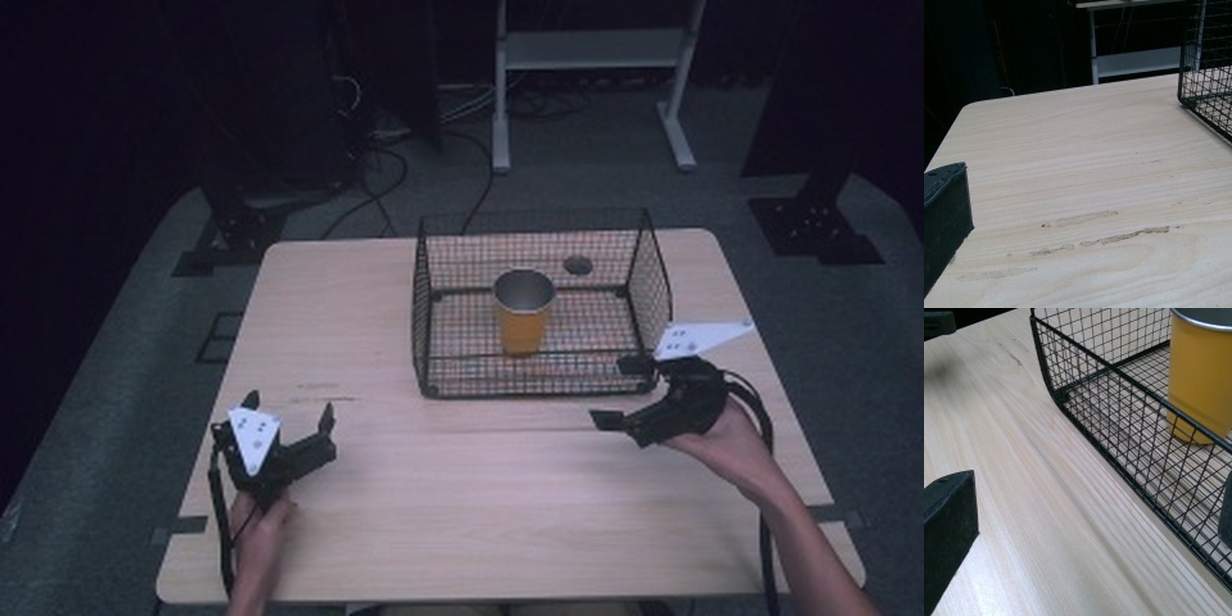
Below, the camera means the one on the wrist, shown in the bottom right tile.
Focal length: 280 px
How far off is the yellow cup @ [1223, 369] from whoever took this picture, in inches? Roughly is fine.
8 in
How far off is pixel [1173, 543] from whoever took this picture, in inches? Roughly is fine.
8 in
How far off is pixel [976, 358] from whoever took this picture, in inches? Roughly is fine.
17 in
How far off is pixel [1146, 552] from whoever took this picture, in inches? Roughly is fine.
8 in
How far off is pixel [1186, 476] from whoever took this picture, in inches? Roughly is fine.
10 in
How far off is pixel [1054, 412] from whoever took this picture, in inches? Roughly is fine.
13 in
